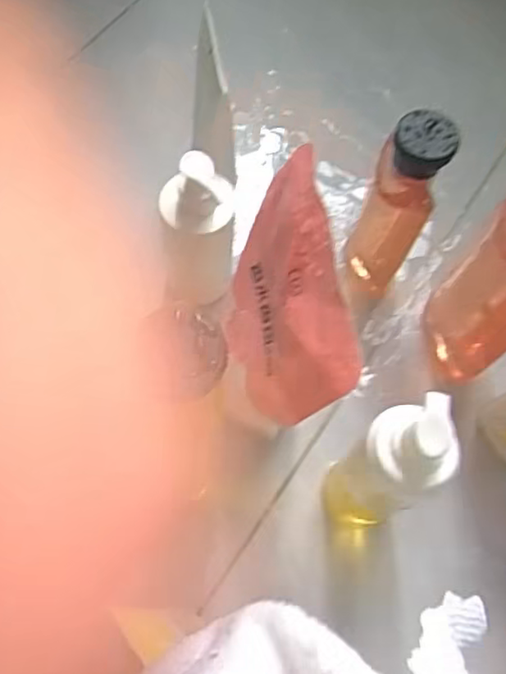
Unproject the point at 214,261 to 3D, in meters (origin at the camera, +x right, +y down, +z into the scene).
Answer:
(-0.027, -0.056, 0.455)

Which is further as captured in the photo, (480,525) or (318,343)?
(480,525)

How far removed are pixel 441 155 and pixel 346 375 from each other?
6.72 inches

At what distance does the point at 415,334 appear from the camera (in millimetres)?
523

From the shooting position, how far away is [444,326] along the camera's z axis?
1.592 ft

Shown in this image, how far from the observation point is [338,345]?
293 mm

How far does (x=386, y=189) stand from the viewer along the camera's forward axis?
417 millimetres

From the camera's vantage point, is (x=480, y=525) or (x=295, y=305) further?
(x=480, y=525)

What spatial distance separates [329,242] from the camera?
0.311m

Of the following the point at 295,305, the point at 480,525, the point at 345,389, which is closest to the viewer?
the point at 345,389

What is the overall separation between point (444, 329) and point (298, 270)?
0.202 metres

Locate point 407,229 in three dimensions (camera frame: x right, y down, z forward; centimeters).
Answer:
(10.9, -7.6, 44.4)

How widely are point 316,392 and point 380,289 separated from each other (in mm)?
228

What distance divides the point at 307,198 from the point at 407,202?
125mm

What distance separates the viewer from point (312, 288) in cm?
31.8

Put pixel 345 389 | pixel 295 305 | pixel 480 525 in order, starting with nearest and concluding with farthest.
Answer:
pixel 345 389 → pixel 295 305 → pixel 480 525

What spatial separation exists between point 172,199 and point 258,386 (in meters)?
0.138

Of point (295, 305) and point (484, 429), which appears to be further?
point (484, 429)

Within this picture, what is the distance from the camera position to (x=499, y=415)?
0.458 m

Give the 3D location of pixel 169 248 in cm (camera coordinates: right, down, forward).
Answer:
(-6.1, -6.6, 45.6)

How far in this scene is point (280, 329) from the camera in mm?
342

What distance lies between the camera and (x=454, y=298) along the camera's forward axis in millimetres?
481

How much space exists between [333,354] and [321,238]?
60 mm
